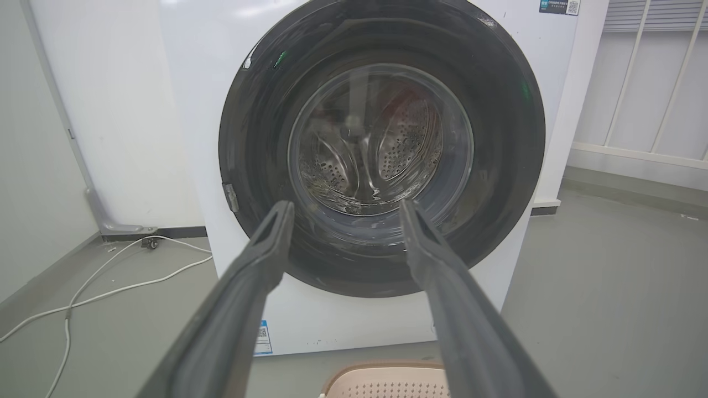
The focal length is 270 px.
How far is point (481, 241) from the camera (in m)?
0.469
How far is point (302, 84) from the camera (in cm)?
38.3
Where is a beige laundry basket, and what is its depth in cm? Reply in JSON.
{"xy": [401, 379], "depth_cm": 48.8}
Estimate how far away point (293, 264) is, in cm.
47.5
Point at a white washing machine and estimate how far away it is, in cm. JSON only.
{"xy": [360, 104], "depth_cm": 43.7}
